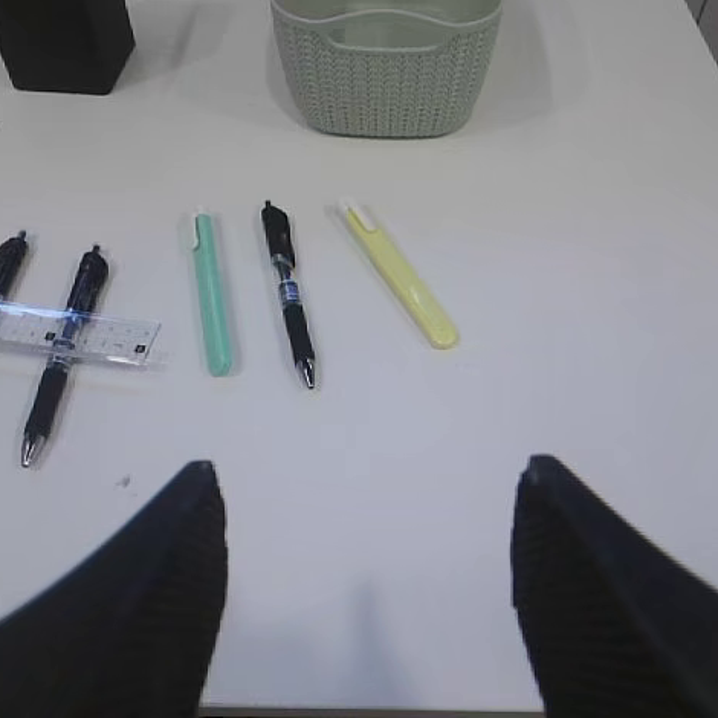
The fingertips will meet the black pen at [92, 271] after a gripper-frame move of 153mm to the left, 80mm down and 315mm forward.
